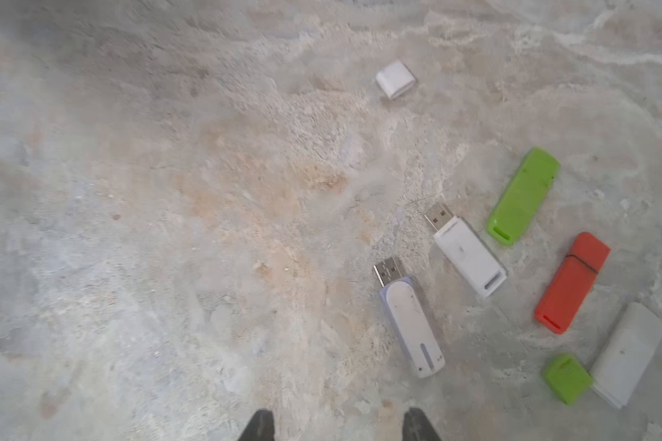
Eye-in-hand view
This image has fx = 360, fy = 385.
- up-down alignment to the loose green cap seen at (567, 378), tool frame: Move the gripper 7 centimetres down.
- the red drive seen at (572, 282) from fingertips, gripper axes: You'd move 13 centimetres to the right, 3 centimetres down and 10 centimetres forward.
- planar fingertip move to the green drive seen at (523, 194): 11 centimetres to the right and 1 centimetre up.
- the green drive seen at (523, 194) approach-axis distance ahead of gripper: 13 centimetres.
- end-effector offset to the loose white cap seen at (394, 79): 3 centimetres to the right, 6 centimetres up and 17 centimetres forward.
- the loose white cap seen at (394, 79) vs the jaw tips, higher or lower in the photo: Higher.
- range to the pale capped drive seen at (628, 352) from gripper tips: 19 centimetres.
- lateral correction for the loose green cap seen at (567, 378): 12 centimetres to the right.
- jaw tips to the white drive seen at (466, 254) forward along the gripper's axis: 11 centimetres.
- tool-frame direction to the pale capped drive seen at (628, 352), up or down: It's down.
